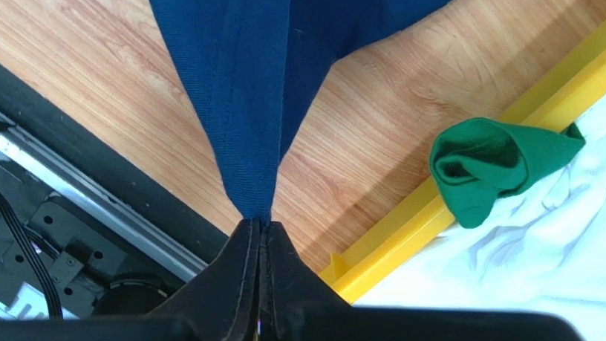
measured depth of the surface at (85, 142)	12.1 in
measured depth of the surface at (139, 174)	12.4 in
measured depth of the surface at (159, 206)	12.5 in
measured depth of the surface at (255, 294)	3.6 in
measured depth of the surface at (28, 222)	12.2 in
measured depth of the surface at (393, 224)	11.7 in
